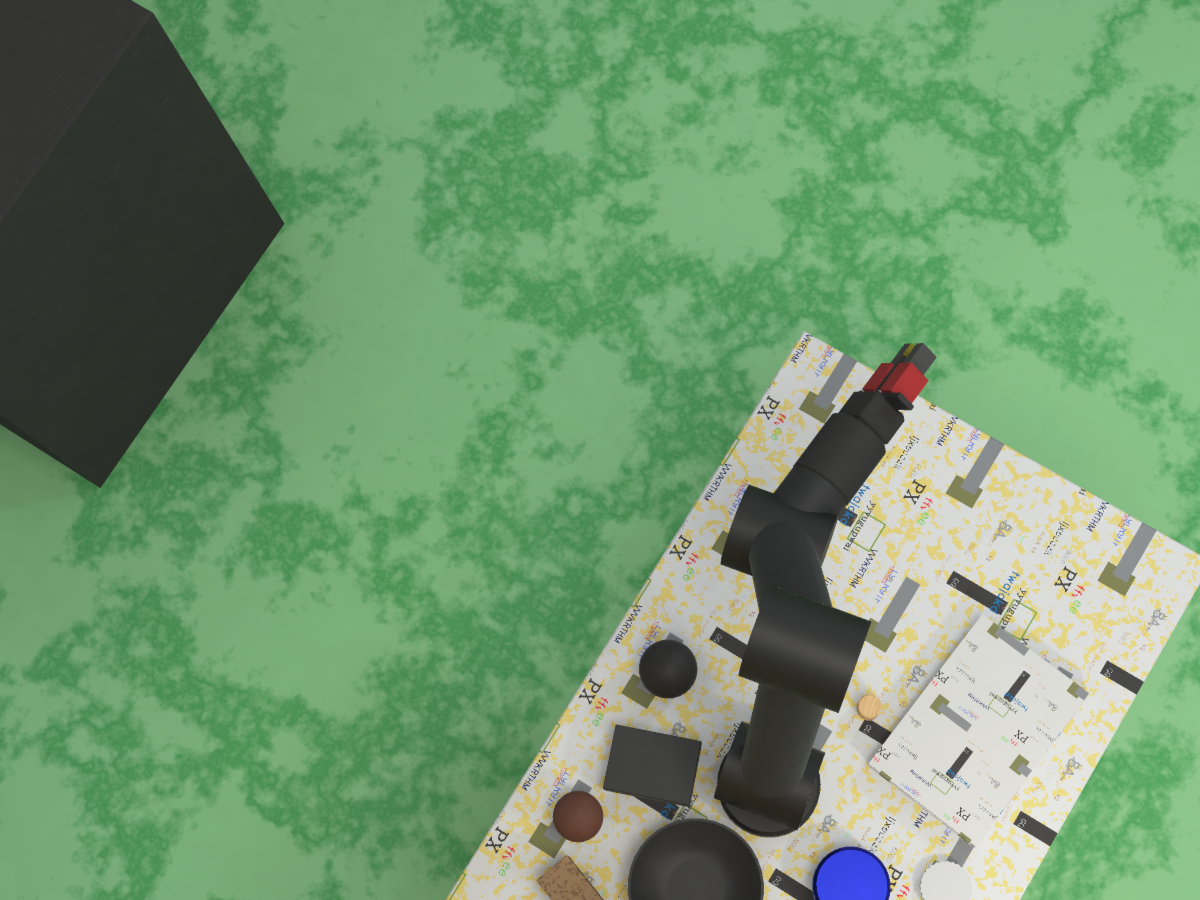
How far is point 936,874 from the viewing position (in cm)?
217.5

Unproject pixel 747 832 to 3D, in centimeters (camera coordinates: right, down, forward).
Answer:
(16.6, 42.9, 220.8)

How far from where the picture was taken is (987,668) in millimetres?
2218

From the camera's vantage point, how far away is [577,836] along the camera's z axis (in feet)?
7.16

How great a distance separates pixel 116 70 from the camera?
2.47 m

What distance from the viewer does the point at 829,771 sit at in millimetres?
2224

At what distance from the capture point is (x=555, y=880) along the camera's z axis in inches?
85.69

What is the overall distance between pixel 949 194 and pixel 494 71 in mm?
763

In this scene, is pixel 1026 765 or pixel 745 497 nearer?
pixel 745 497

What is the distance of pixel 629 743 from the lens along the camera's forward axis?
2.22m

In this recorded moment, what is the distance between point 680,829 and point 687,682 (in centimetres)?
16.3

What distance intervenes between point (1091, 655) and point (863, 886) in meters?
0.37

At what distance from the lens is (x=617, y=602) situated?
297.1cm

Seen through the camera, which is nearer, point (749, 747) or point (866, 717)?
point (749, 747)

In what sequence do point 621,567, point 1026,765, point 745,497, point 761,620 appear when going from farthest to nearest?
point 621,567
point 1026,765
point 745,497
point 761,620

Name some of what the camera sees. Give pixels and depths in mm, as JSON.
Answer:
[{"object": "ball", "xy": [668, 669], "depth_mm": 2200}]

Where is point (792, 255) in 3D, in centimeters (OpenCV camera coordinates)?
(30.3, -30.6, 309.2)

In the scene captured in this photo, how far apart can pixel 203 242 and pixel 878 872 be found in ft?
4.66
